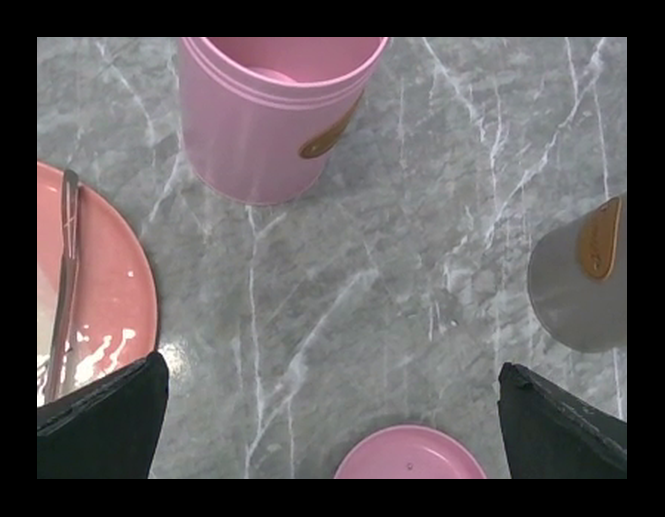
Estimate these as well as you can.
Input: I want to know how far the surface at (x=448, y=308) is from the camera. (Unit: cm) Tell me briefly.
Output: Somewhere near 42.7 centimeters.
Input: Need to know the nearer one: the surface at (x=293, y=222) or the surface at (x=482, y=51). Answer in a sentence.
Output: That would be the surface at (x=293, y=222).
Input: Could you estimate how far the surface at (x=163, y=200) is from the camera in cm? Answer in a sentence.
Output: I'd say 40.3 centimeters.
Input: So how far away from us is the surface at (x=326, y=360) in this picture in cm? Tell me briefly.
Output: Approximately 39.8 centimeters.
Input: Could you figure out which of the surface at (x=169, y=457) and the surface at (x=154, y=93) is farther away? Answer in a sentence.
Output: I think the surface at (x=154, y=93).
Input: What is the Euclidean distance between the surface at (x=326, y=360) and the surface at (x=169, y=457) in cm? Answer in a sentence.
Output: My estimate is 11.9 centimeters.
